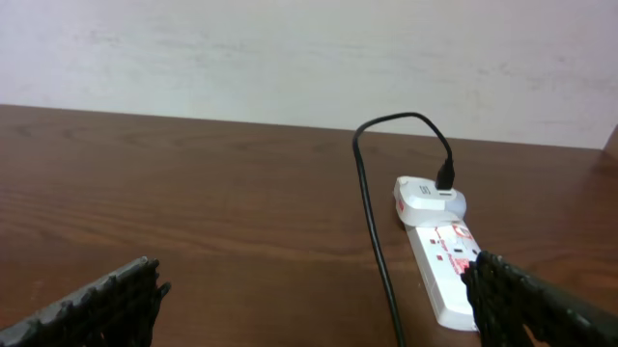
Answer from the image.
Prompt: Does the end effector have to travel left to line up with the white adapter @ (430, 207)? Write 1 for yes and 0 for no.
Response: 0

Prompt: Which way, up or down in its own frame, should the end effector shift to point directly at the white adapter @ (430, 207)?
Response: down

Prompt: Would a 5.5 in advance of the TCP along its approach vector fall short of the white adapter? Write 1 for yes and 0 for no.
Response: 1

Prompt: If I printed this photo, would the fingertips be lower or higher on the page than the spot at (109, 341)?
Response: higher

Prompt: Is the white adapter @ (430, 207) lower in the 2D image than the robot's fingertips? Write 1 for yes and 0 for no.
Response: 0

